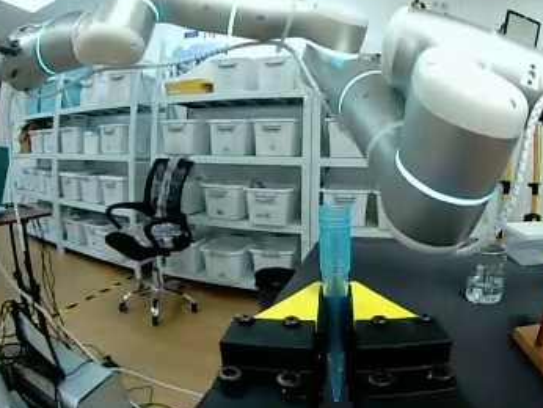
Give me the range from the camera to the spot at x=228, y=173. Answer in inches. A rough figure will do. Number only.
101

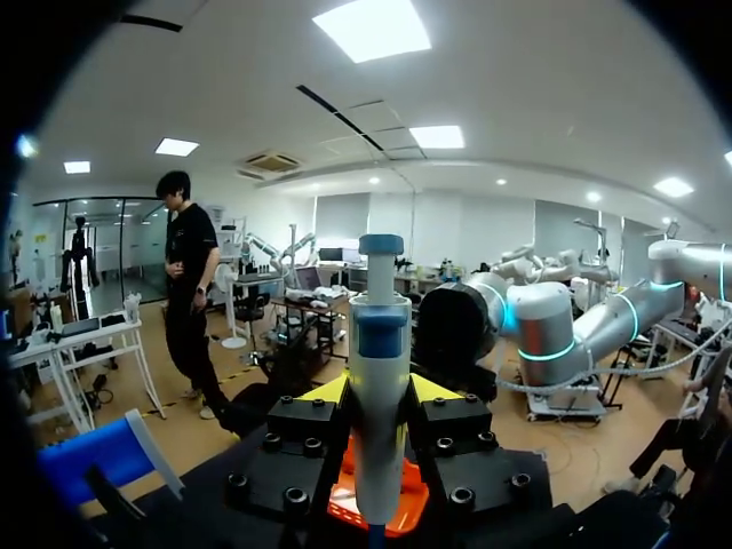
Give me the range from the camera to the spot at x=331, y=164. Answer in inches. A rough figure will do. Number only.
147

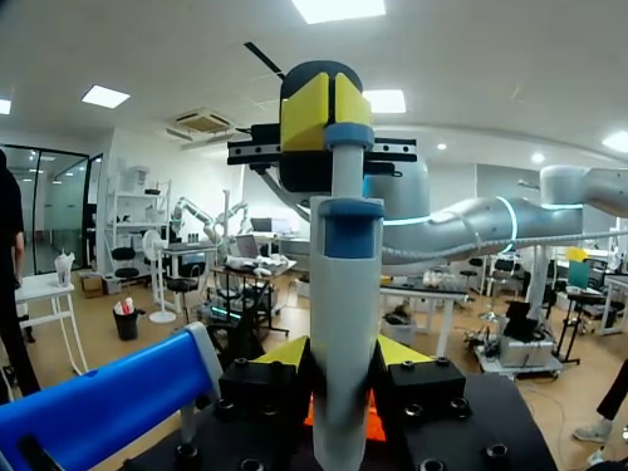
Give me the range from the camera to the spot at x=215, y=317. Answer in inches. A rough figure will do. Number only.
104

